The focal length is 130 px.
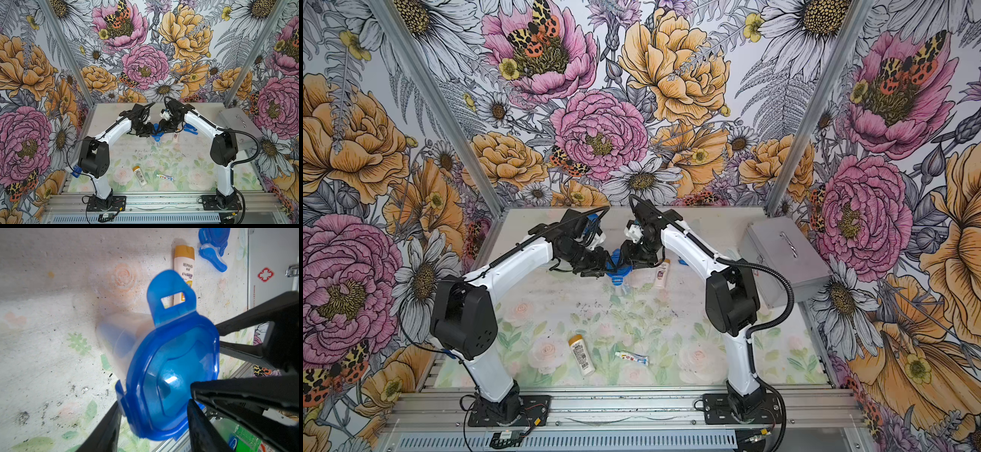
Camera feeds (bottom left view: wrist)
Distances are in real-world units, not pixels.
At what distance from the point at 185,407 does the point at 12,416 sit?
20.4 cm

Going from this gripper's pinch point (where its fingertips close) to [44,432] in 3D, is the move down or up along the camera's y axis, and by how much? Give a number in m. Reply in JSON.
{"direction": "down", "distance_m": 0.070}

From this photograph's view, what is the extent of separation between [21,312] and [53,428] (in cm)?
15.1

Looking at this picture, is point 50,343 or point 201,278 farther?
point 201,278

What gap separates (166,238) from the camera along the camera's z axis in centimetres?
21.4

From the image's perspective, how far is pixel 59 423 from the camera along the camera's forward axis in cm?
19.1

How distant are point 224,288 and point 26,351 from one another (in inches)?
16.90

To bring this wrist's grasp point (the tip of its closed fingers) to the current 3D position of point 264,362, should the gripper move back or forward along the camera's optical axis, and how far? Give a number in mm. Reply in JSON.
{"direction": "forward", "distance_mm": 21}

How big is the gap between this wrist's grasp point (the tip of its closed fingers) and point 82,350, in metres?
0.137

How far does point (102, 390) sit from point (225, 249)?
0.416m

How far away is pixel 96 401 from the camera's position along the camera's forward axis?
212mm

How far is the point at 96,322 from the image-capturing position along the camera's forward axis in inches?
7.31

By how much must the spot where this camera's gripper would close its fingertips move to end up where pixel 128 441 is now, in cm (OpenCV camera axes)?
(-4.7, 15.1, 17.4)

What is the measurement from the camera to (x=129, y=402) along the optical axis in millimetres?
74

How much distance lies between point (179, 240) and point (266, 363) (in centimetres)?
23.5

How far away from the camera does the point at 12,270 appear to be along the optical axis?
0.133 m

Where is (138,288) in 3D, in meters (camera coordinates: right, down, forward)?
(-0.018, -0.080, 0.208)

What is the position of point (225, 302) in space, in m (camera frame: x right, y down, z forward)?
(0.228, -0.104, 0.360)

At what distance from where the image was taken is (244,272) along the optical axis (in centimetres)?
38.4

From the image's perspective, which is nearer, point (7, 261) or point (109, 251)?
point (7, 261)

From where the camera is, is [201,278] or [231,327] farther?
[201,278]

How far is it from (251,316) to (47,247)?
0.216 meters

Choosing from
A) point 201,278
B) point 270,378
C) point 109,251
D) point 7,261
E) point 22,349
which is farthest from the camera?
point 201,278

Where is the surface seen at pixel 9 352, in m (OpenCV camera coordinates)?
(-0.153, 0.012, 0.146)

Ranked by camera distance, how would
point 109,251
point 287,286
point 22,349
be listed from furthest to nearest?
point 287,286 > point 109,251 > point 22,349

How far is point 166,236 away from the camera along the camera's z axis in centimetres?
21.4

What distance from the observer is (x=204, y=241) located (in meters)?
0.258
